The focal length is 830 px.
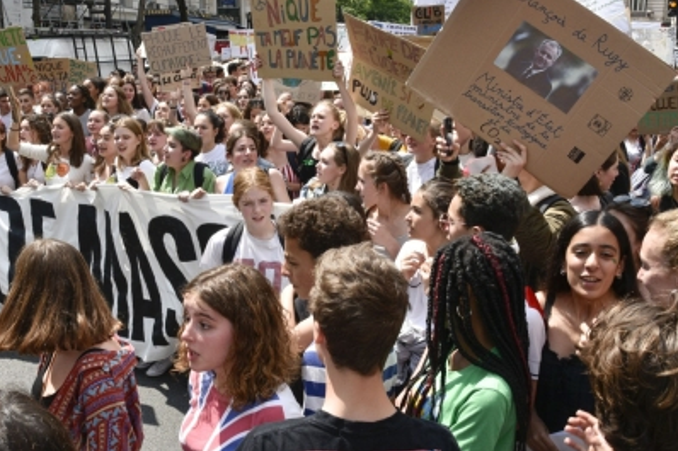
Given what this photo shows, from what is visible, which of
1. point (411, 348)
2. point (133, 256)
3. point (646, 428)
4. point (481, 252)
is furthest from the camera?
point (133, 256)

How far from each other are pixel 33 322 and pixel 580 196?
3.30m

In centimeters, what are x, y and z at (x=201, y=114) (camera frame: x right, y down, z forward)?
(-120, -97, 725)

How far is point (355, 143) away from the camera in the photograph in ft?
22.2

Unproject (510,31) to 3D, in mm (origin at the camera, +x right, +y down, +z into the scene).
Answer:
(853, -971, 4256)

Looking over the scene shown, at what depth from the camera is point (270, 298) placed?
8.77ft

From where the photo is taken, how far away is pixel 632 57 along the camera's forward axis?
4004 millimetres

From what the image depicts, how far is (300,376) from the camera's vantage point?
9.79 ft

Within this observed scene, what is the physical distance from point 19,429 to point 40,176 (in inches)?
249

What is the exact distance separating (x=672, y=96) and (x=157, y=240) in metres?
4.36

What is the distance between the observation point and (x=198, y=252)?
5687mm

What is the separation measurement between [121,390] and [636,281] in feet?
6.54

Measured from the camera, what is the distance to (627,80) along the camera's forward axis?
13.2 ft

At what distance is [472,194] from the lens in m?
3.37

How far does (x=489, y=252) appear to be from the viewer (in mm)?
2527

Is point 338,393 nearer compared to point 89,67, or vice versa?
point 338,393

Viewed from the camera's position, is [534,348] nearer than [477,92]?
Yes

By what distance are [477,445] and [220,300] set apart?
34.5 inches

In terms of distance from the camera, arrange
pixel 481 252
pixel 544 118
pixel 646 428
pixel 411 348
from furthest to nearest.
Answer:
pixel 544 118, pixel 411 348, pixel 481 252, pixel 646 428

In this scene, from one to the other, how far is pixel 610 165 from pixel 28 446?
15.1 feet

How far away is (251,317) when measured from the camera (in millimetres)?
2590

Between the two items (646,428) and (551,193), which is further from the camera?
(551,193)

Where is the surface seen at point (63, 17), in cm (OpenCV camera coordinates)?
(-1314, -993, 3931)
